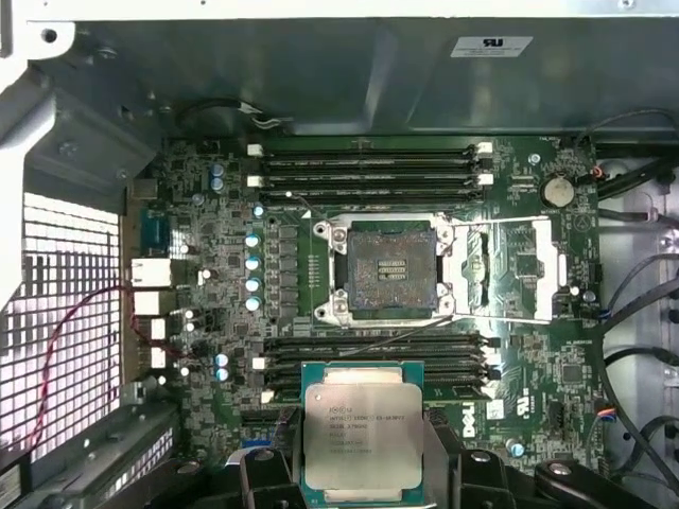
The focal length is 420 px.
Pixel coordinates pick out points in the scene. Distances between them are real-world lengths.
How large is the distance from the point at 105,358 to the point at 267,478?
16.8 centimetres

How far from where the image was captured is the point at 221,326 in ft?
0.915

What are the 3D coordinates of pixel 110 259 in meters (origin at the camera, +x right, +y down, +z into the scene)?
(-0.127, 0.000, 0.235)

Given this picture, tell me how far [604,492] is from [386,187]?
0.214m

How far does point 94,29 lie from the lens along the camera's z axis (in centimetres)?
15.0

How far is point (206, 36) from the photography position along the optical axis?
0.166 m

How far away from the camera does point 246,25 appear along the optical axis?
14.0 centimetres

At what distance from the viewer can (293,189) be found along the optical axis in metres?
0.280

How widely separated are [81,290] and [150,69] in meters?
0.110

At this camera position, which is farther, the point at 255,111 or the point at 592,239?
the point at 592,239

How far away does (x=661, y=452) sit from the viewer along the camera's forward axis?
29.8 centimetres

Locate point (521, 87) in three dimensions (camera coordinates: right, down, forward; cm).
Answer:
(9.5, -8.8, 21.5)

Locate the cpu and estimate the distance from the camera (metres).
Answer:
(361,439), 0.151 metres

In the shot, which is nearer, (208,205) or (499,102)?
(499,102)

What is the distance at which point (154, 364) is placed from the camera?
263mm

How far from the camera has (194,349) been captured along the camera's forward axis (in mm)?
267

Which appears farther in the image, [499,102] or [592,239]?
[592,239]

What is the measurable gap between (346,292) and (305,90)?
4.98 inches

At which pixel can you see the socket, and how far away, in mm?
[387,270], 279 mm
